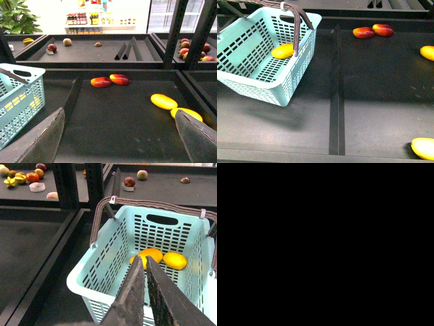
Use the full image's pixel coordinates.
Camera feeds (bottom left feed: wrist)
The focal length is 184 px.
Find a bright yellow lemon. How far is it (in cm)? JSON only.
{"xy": [176, 260], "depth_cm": 61.9}
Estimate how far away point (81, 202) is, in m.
0.962
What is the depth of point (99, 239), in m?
0.474
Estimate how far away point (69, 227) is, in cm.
79.4
